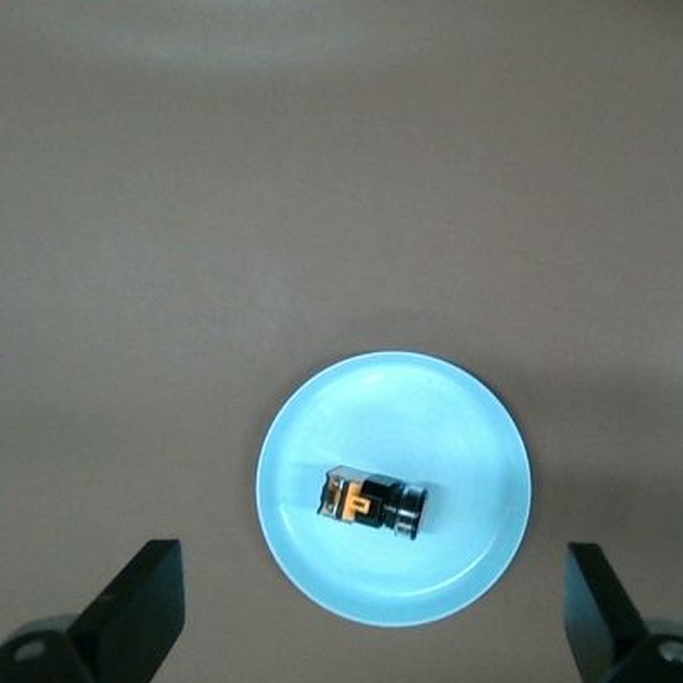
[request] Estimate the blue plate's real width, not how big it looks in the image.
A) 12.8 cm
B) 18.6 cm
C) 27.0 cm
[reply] B)
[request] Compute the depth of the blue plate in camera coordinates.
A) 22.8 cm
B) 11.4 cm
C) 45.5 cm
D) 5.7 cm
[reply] C)
